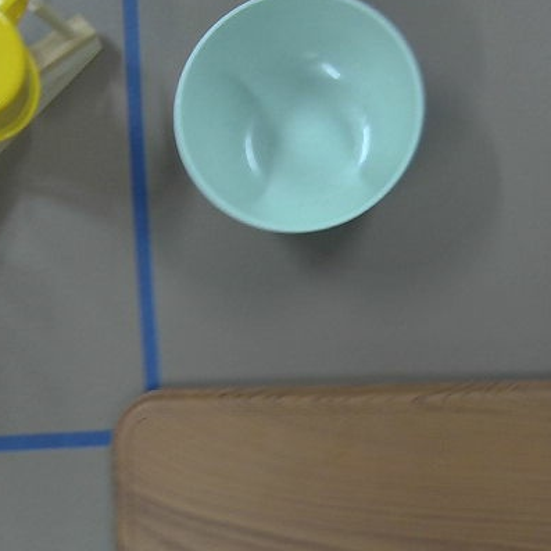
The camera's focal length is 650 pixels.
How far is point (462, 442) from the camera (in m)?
0.364
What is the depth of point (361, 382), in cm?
38.6
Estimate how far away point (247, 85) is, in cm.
38.6
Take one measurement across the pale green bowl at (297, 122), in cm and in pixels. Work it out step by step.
Real size ≈ 13.5 cm
Edges: (175, 111), (424, 111)
Size in pixels = 424 - 175 = 249 px
